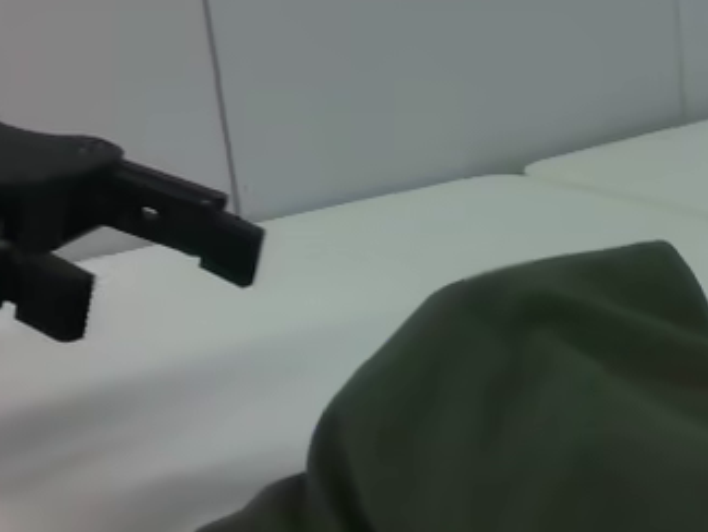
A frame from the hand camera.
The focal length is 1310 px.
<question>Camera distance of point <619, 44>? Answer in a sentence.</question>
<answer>The distance from the camera to point <619, 44> is 102.4 centimeters.</answer>
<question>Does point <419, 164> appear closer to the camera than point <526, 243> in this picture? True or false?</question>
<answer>False</answer>
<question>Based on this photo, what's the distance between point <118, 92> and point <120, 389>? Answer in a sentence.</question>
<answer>The segment joining point <118, 92> and point <120, 389> has a length of 29.8 centimeters.</answer>
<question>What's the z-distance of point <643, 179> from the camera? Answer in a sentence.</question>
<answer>The camera is separated from point <643, 179> by 88.6 centimeters.</answer>
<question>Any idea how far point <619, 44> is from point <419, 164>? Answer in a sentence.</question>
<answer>The 3D distance between point <619, 44> and point <419, 164> comes to 19.9 centimeters.</answer>
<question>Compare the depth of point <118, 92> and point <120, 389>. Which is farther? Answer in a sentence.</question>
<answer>When point <118, 92> and point <120, 389> are compared by camera distance, the farther is point <118, 92>.</answer>
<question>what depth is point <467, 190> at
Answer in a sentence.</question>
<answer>Relative to the camera, point <467, 190> sits at a depth of 92.5 centimeters.</answer>
